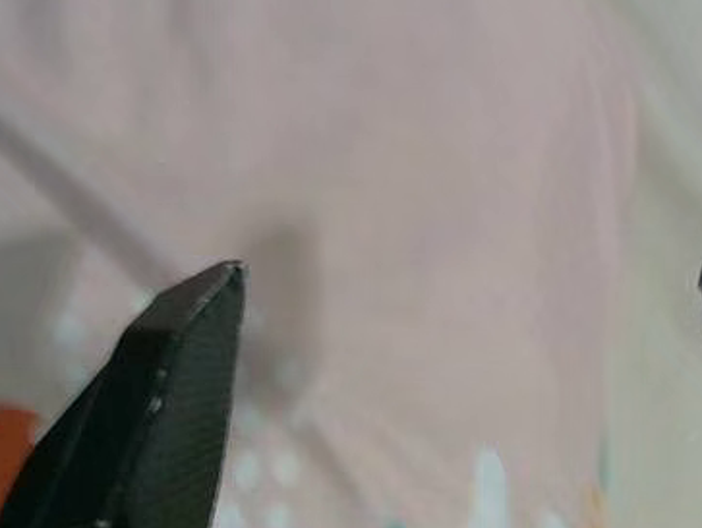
The spot at (401,347) lies at roughly 0.22 m from the camera.
Of the spot at (465,273) and the spot at (47,322), the camera is farther from the spot at (465,273).
Ranking the spot at (646,29) and the spot at (229,219) by depth, the farther comes out as the spot at (646,29).
The depth of the spot at (273,351) is 0.19 m.
In this image, the depth of the spot at (528,8) is roughly 0.30 m.
Straight-line distance, the spot at (528,8) to the spot at (229,219): 0.17 m.
The actual distance between the spot at (465,273) and the spot at (47,322) is close to 0.12 m.
